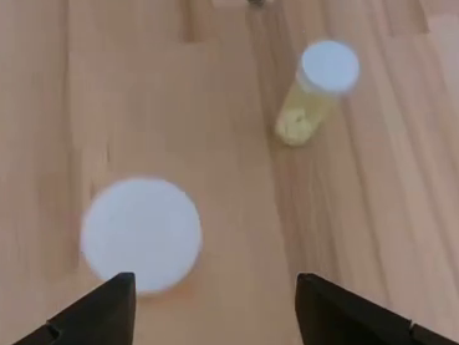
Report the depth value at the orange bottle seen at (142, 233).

0.150 m

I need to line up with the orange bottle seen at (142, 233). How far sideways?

0.025 m to the left

